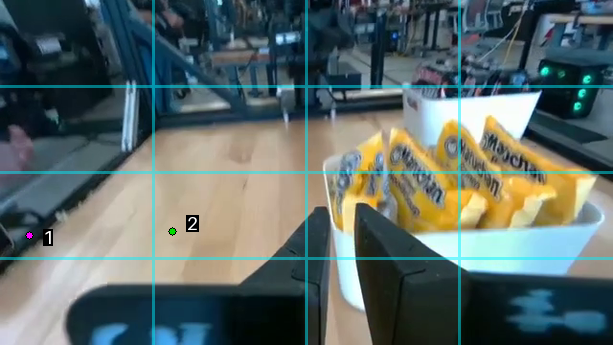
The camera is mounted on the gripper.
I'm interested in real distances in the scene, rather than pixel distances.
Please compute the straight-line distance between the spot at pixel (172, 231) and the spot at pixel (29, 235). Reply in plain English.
Taking depth into account, the spot at pixel (172, 231) and the spot at pixel (29, 235) are 17.0 cm apart.
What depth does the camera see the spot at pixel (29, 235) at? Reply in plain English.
The spot at pixel (29, 235) lies at roughly 36.7 cm from the camera.
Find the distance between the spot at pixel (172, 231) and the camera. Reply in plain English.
The spot at pixel (172, 231) has a depth from the camera of 36.6 cm.
